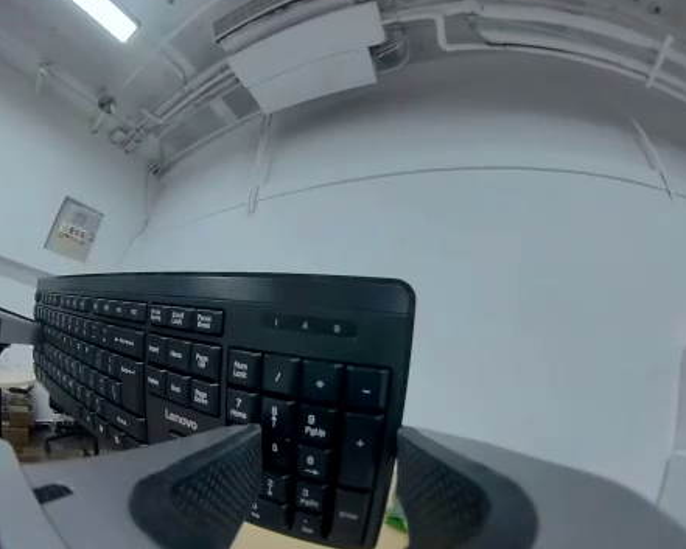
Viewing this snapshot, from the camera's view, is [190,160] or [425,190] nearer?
[425,190]

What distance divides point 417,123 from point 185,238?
5.982 feet

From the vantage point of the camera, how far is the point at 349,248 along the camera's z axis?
3.666 feet

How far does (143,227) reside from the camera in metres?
2.06

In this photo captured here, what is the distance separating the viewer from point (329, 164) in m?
1.40

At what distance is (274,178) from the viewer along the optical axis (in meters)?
1.53

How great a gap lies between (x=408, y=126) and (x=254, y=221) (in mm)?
1100

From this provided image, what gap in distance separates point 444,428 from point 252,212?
154.6 centimetres

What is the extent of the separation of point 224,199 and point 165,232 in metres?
0.77

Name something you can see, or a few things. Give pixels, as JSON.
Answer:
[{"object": "keyboard", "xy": [213, 350]}]

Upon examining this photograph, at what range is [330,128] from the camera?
60.99 inches

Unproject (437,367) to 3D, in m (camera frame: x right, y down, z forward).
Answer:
(0.356, 0.335, 0.794)

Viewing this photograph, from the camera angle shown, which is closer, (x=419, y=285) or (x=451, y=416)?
(x=451, y=416)

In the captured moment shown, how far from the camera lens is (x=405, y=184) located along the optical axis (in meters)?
1.16

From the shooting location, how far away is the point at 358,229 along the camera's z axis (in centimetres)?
114.0

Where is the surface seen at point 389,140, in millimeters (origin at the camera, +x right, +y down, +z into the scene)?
(276, -788, 1315)

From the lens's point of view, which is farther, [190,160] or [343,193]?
[190,160]

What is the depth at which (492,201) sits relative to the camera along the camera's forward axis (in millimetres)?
979
